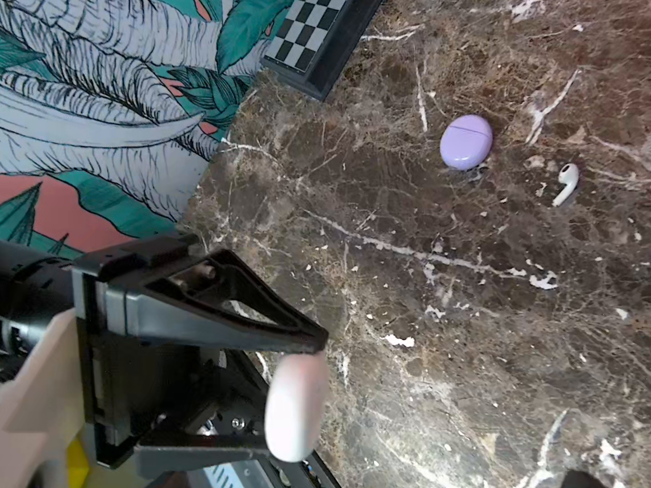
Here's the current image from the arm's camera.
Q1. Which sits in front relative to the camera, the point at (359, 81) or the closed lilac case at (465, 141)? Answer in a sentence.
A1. When the point at (359, 81) and the closed lilac case at (465, 141) are compared by distance to the camera, the closer is the closed lilac case at (465, 141).

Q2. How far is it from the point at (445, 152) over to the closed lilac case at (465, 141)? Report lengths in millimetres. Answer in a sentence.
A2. The point at (445, 152) and the closed lilac case at (465, 141) are 22 millimetres apart.

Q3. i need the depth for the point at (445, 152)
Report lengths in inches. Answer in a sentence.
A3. Looking through the camera, the point at (445, 152) is about 14.4 inches away.

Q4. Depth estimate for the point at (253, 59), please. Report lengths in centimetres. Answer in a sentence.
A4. In this image, the depth of the point at (253, 59) is roughly 71.0 centimetres.

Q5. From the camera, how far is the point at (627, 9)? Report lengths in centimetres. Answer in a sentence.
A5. Measured from the camera, the point at (627, 9) is 31.1 centimetres away.

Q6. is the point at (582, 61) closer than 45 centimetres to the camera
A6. Yes.

